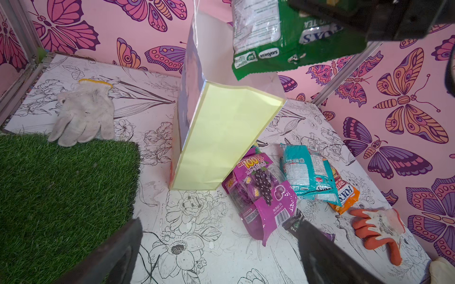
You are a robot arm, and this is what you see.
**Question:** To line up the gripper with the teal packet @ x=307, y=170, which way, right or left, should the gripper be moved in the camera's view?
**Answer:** right

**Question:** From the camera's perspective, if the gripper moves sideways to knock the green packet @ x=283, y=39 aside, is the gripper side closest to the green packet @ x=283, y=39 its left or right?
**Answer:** right

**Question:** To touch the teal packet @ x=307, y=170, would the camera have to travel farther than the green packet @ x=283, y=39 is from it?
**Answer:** yes

